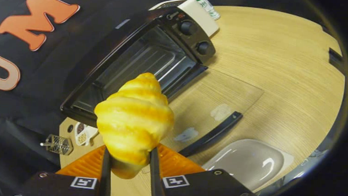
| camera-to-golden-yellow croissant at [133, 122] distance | 12 centimetres. |
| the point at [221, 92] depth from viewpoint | 32 centimetres. |
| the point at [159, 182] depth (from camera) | 8 centimetres. |
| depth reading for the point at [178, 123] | 34 centimetres. |
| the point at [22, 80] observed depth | 49 centimetres. |
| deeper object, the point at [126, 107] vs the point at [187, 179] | The point at [126, 107]. |
